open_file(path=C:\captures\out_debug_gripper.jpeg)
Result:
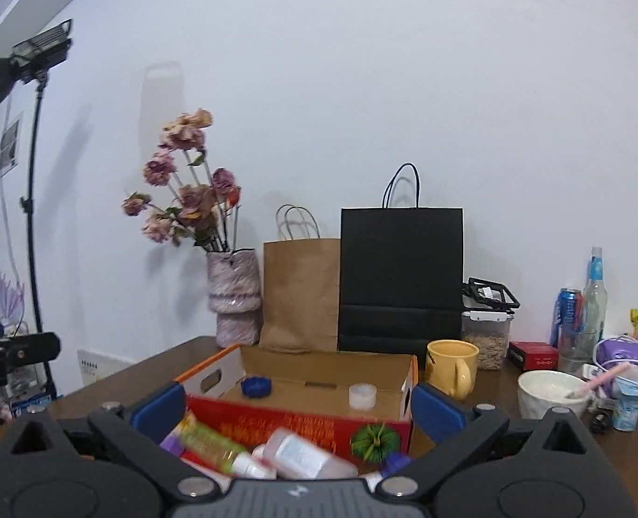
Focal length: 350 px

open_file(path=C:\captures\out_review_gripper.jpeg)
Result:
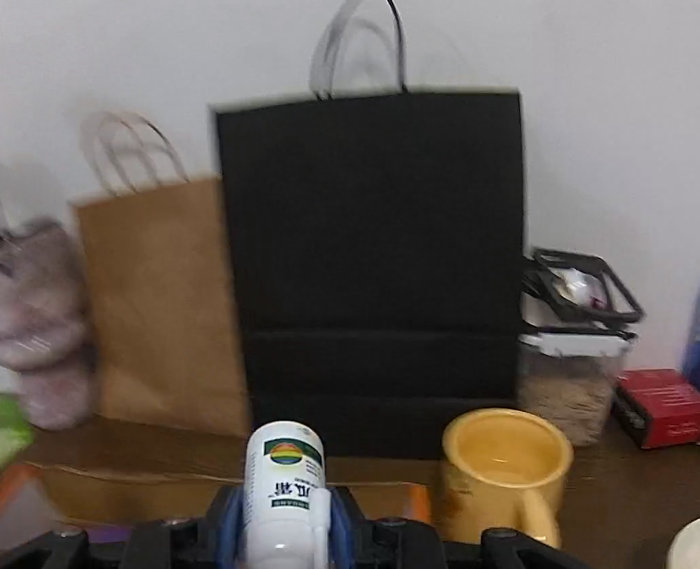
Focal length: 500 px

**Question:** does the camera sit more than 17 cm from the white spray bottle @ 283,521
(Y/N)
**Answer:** N

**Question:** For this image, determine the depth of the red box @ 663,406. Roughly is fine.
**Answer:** About 43 cm

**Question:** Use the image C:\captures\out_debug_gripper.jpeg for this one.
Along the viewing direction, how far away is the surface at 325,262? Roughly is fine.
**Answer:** About 77 cm

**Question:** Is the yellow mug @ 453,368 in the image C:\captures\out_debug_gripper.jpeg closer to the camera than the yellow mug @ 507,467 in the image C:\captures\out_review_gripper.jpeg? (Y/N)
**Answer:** N

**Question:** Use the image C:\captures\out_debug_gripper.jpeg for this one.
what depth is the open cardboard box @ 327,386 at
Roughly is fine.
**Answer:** About 58 cm

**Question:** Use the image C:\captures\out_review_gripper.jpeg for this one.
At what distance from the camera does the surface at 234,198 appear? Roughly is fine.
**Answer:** About 41 cm

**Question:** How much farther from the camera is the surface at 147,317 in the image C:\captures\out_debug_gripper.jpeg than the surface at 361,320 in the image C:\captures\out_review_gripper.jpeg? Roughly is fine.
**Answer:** 62 cm

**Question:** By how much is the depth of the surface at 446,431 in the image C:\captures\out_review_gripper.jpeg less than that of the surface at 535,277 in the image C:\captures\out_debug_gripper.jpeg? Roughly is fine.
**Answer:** 24 cm

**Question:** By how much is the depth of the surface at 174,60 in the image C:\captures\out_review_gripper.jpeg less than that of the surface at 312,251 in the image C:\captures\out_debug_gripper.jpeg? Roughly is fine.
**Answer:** 31 cm

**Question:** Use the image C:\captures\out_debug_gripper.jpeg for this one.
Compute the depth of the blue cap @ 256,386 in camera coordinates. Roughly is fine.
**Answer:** About 55 cm

